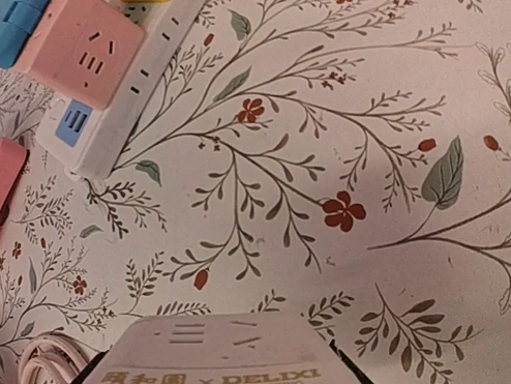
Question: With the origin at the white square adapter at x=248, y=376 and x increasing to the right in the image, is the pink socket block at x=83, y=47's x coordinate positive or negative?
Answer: negative

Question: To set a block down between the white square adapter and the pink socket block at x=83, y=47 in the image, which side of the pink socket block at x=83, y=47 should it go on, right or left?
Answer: right

